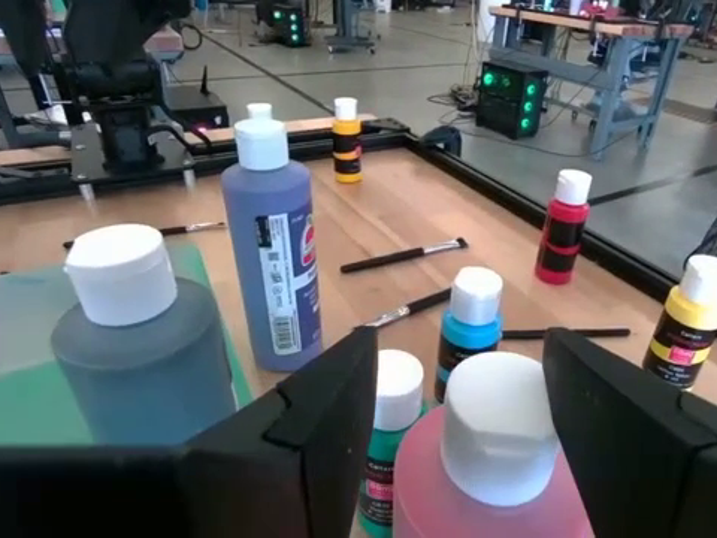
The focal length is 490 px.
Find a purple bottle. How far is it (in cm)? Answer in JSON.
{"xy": [268, 201], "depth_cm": 26.2}
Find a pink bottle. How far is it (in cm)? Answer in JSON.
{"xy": [484, 484], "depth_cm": 10.6}
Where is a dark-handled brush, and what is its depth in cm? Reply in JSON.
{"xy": [408, 254], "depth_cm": 46.3}
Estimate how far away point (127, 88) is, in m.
0.517
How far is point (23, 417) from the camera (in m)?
0.286
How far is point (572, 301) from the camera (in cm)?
41.9
